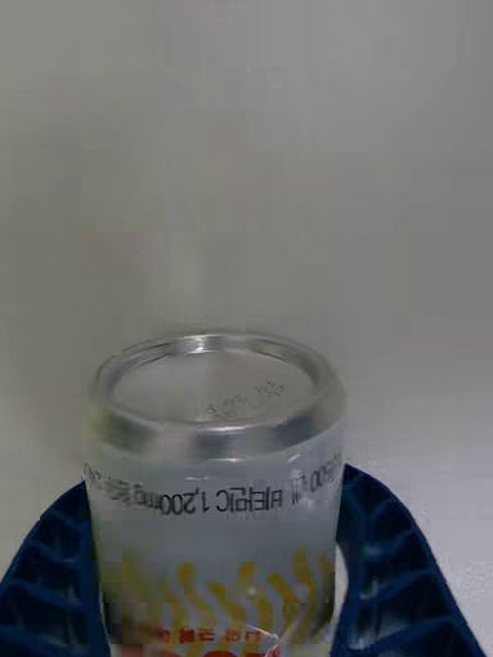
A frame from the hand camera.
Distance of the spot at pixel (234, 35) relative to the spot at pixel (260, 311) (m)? 0.059 meters
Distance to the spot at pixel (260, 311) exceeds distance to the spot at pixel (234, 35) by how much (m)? 0.021 meters
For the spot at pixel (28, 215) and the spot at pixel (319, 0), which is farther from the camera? the spot at pixel (28, 215)
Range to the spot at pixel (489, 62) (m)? 0.099 meters
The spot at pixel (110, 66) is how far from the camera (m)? 0.105 meters
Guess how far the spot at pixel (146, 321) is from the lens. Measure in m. 0.123 meters
